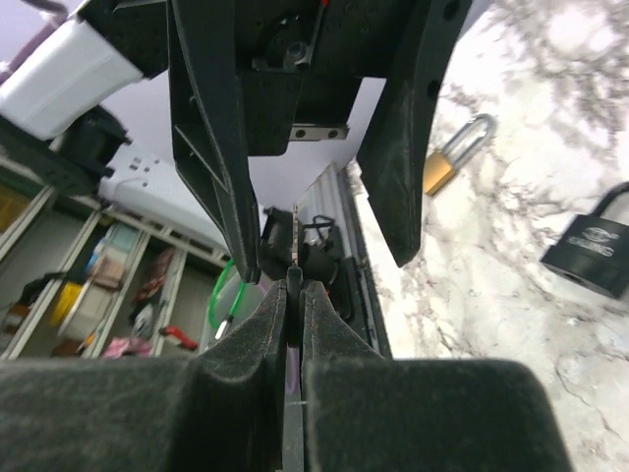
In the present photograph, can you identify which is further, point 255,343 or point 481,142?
point 481,142

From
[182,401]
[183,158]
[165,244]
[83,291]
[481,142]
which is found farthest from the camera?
[165,244]

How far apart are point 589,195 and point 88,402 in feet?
1.26

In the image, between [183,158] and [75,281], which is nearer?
[183,158]

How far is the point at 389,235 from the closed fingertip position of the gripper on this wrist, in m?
0.07

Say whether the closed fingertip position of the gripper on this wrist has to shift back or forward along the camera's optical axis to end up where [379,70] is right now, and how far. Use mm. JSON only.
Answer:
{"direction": "forward", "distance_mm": 39}

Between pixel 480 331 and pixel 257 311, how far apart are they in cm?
29.8

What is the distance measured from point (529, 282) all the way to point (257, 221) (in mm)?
275

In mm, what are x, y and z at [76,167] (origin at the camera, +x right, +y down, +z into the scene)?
(-257, -76, 405)

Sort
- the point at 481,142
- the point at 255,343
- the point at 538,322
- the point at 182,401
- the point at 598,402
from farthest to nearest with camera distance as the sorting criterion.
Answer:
1. the point at 481,142
2. the point at 538,322
3. the point at 598,402
4. the point at 255,343
5. the point at 182,401

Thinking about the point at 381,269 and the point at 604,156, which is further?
the point at 381,269

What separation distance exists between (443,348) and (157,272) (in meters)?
2.73

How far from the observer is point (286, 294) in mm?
125

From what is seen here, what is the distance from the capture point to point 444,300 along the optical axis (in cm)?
40.1

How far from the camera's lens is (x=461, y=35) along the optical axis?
0.61m

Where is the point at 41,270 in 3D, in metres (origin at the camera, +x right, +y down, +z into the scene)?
(-1.583, 0.184, 2.185)

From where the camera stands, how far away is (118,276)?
2.30 m

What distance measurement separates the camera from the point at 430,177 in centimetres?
48.9

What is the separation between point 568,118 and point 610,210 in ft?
0.39

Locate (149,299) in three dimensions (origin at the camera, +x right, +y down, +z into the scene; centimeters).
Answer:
(-113.8, 41.1, 260.4)

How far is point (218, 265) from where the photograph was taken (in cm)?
289.2

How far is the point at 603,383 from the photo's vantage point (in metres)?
0.26

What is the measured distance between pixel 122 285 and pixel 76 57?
7.462 ft

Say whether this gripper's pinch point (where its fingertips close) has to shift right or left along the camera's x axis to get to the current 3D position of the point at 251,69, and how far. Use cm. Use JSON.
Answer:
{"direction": "left", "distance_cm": 2.4}

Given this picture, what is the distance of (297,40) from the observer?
175 mm

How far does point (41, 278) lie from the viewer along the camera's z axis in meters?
2.07

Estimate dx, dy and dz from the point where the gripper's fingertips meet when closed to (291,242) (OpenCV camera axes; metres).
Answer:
(-0.030, -0.015, 0.378)
